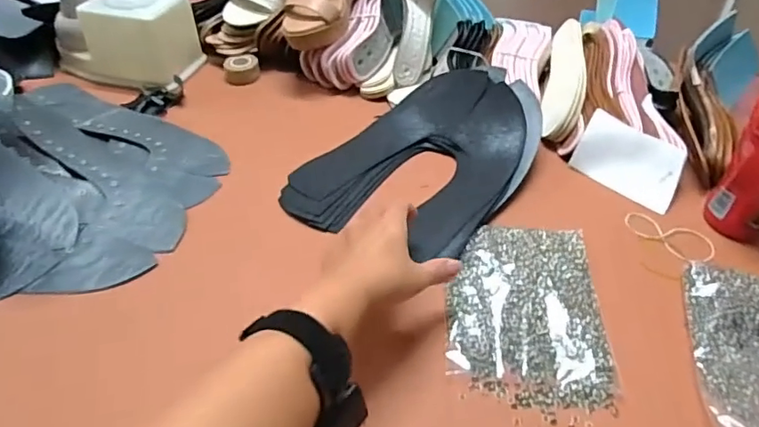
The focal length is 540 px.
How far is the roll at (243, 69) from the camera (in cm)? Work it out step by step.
Edge pixels: (222, 69), (260, 69)
Real size ≈ 5.4 cm
Size in pixels = 260 - 222 = 38 px
Depth = focal length * real size / size in pixels = 540 * 5.4 / 38 = 76.7 cm
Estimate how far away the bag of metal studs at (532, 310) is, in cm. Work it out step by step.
Edge pixels: (540, 229), (541, 413)
Real size ≈ 16.9 cm
Size in pixels = sqrt((541 - 540)^2 + (413 - 229)^2) = 184 px
Depth = focal length * real size / size in pixels = 540 * 16.9 / 184 = 49.6 cm
